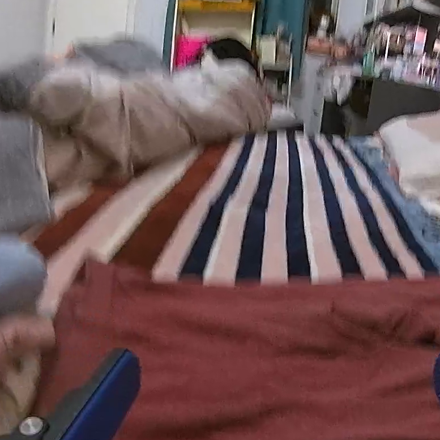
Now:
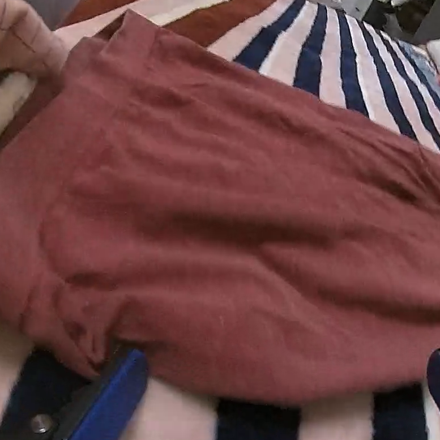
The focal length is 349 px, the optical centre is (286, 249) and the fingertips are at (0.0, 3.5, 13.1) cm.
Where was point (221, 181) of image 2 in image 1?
[175, 397]
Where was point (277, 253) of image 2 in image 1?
out of view
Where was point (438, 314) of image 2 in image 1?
out of view
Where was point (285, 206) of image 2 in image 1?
[222, 405]
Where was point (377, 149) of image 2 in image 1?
[295, 324]
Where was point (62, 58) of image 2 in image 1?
[51, 335]
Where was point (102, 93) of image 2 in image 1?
[86, 345]
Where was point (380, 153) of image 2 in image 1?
[297, 326]
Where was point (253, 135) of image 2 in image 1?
[196, 347]
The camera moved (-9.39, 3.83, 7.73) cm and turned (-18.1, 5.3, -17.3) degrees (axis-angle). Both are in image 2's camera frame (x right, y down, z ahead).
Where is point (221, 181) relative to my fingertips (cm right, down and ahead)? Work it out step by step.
Same point in image 1: (175, 397)
Lens distortion: too large to triangulate
Estimated depth ~ 17.6 cm
Right of the camera = (x - centre x) * depth / focal length = (221 - 286) * 17.6 / 349 = -3.3 cm
Down from the camera = (y - centre y) * depth / focal length = (181 - 249) * 17.6 / 349 = -3.4 cm
Offset = (right, down, depth) - fingertips = (-3.3, -3.4, 17.6) - (0.0, 3.5, 13.1) = (-3.3, -6.9, 4.5) cm
Between the fingers? no
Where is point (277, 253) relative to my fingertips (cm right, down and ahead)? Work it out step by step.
Same point in image 1: out of view, so can't triangulate
Estimated depth ~ 16.3 cm
Right of the camera = (x - centre x) * depth / focal length = (277 - 286) * 16.3 / 349 = -0.4 cm
Down from the camera = (y - centre y) * depth / focal length = (253 - 249) * 16.3 / 349 = 0.2 cm
Offset = (right, down, depth) - fingertips = (-0.4, 0.2, 16.3) - (0.0, 3.5, 13.1) = (-0.4, -3.3, 3.2) cm
Between the fingers? no
